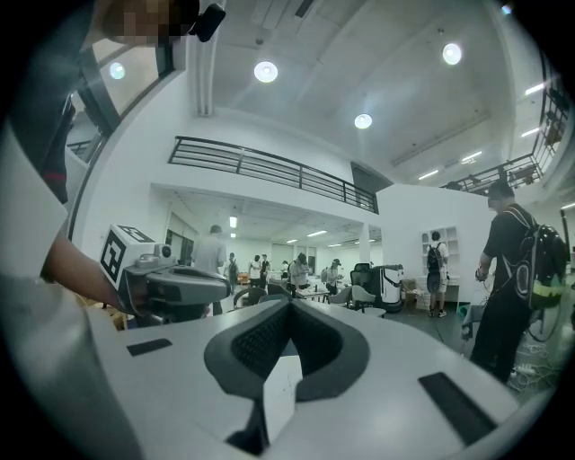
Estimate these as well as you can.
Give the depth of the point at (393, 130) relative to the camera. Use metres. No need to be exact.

Close to 4.34 metres.

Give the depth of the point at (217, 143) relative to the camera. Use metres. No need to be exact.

Close to 2.99 metres.

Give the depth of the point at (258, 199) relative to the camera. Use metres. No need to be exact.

Close to 2.96 metres.

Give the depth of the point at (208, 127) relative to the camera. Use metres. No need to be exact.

Close to 3.07 metres.

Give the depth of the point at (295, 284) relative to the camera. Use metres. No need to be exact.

Close to 3.63 metres.

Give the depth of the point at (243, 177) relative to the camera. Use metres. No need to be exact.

Close to 2.85 metres.

